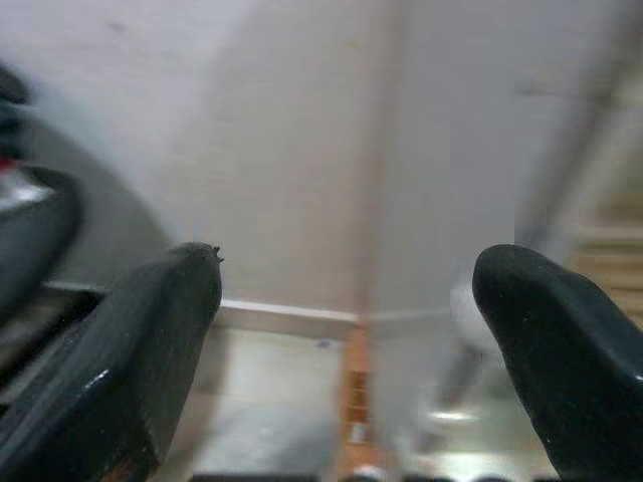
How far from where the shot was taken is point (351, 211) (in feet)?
2.554

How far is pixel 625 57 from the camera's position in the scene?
135mm

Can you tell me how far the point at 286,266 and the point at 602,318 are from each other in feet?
2.613

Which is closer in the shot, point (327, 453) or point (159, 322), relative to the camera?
point (159, 322)

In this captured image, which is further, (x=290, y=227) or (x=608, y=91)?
(x=290, y=227)

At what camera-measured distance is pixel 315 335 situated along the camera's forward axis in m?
0.961

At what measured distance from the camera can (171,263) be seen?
77mm

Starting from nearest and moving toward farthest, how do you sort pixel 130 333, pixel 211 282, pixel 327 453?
pixel 130 333 < pixel 211 282 < pixel 327 453

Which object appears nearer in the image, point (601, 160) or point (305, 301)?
point (601, 160)

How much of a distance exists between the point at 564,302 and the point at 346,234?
73.3 centimetres

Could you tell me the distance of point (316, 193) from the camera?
0.763 meters

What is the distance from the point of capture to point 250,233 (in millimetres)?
815

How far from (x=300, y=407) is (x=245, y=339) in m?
0.204

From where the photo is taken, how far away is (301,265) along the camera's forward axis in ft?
2.780

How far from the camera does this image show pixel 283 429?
82.5 cm

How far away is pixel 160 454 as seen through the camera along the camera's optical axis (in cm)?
7.2

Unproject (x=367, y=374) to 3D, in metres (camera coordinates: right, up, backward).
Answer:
(0.072, -0.231, -0.719)

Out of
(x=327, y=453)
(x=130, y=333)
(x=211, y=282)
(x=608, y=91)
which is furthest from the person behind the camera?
(x=327, y=453)

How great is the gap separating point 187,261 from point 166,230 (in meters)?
0.802

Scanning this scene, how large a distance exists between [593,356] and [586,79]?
12.6cm

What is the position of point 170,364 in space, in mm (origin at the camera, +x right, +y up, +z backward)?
(-27, -21, -71)

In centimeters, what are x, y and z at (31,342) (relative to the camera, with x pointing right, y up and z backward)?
(-59.5, -20.4, -82.8)

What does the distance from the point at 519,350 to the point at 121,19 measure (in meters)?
0.669
